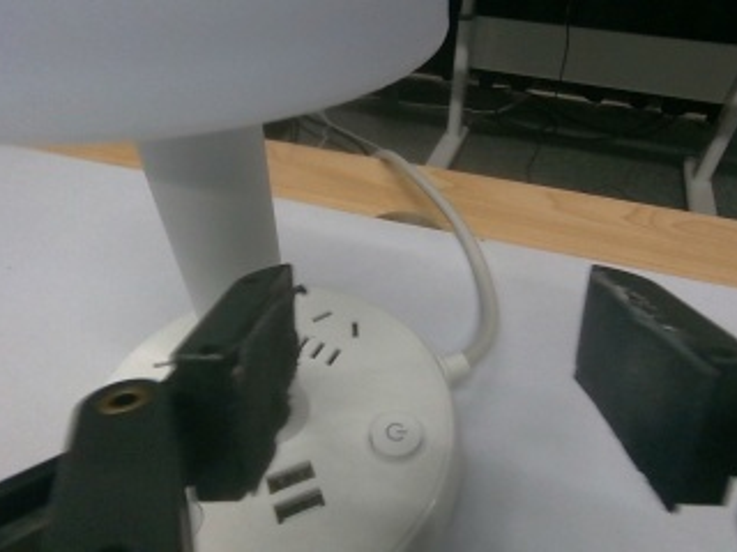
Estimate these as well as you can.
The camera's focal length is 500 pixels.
> Determine the physical width of the round button located at (394, 431).
1.5 cm
> Tell me how far into the scene the round button located at (394, 431) sits, measured from the camera.
(1) 15.0 cm
(2) 8.9 cm
1
